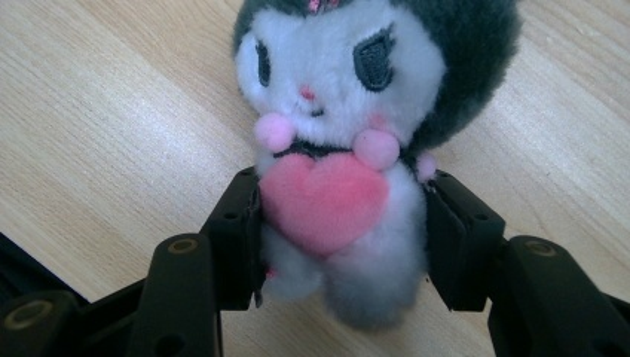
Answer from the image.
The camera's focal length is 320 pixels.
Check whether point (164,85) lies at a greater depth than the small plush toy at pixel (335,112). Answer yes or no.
yes
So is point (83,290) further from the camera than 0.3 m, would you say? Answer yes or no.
no
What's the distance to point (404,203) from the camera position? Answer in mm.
approximately 77 mm
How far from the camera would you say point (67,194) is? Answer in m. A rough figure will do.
approximately 0.13 m
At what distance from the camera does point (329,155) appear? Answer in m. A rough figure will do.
approximately 0.08 m
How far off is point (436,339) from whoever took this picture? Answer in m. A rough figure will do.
approximately 0.13 m
